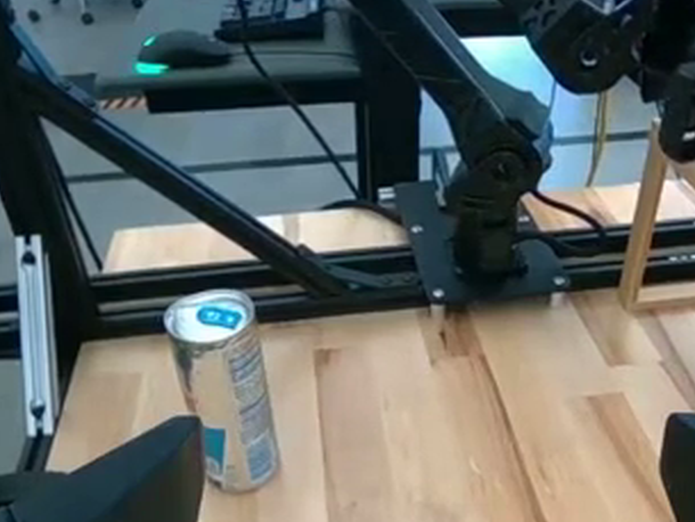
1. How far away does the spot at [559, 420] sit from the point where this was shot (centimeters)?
52.5 cm.
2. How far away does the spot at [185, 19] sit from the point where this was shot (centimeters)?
111.5 cm.
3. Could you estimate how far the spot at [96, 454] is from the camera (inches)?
20.6 in.
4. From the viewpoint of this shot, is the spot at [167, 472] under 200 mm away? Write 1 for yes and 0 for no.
1
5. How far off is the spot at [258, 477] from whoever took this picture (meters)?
0.484 m.
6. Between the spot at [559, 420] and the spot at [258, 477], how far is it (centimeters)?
21.9 cm.
